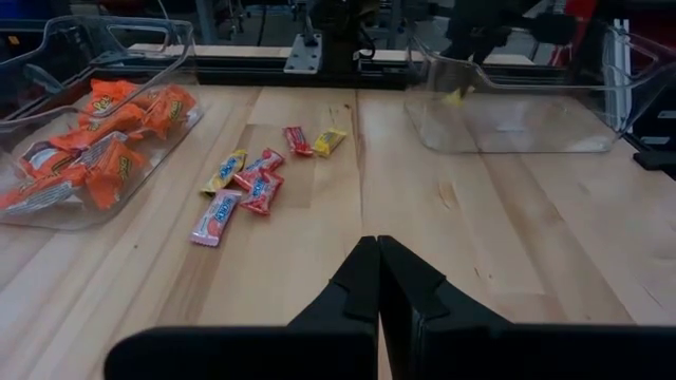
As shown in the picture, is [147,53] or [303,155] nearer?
[303,155]

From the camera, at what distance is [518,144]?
384 millimetres

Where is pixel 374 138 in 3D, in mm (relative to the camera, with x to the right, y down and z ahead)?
(41, -64, 407)

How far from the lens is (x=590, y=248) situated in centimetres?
28.2

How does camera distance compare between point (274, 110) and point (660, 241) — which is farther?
point (274, 110)

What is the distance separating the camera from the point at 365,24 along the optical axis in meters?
0.482

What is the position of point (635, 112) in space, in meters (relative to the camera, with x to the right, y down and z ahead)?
(0.337, -0.092, 0.386)

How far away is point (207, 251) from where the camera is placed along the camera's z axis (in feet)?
0.883

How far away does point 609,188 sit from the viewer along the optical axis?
1.131ft

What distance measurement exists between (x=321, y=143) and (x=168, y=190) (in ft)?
0.524

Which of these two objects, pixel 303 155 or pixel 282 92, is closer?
pixel 303 155

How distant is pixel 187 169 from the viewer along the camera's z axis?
0.352 m

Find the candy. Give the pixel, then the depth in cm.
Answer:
[455,95], 35.1 cm

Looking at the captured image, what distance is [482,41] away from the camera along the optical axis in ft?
1.235

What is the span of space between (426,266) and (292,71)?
480mm

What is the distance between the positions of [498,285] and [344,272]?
215 mm

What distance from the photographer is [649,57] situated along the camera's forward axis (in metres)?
0.387

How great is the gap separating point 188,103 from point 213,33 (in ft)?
8.366
